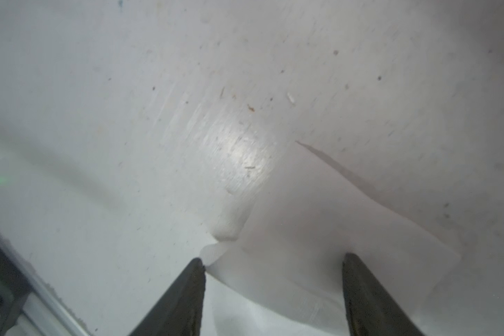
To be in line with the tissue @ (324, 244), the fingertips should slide 0.027m to the right.
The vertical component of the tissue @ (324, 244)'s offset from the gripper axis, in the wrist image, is 0.008m up.
